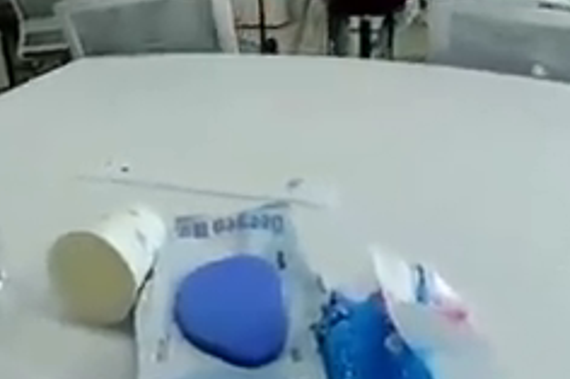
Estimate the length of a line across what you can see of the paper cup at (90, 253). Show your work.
Physical span ≈ 6.7 cm
Opposite edges: (59, 239), (144, 279)
Span in the image = √((144 − 59)² + (279 − 239)²) = 94 px
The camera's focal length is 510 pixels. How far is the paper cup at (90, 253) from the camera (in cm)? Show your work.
Distance = focal length × physical span / span in the image = 510 × 6.7 / 94 = 36.4 cm
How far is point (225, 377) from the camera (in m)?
0.292
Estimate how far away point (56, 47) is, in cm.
299.4
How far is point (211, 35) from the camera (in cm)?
116.3
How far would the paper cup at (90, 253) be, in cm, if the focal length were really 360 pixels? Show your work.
Distance = focal length × physical span / span in the image = 360 × 6.7 / 94 = 25.7 cm
